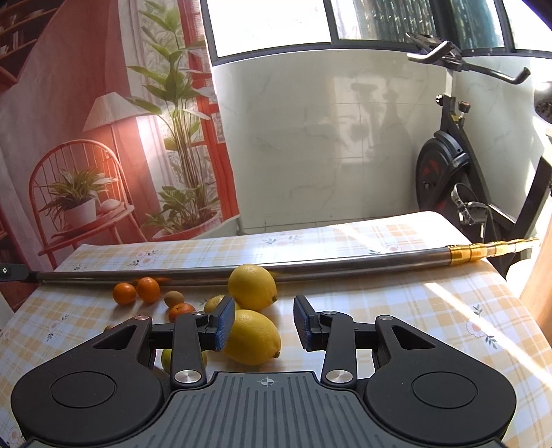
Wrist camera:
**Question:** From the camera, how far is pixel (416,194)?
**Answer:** About 47.7 in.

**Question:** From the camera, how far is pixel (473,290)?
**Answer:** About 10.1 in.

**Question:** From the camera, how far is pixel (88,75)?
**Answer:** About 25.6 in.

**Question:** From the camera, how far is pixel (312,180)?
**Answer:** About 55.0 in.

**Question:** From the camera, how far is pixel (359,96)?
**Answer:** About 44.5 in.

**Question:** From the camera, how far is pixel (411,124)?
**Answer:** About 45.2 in.

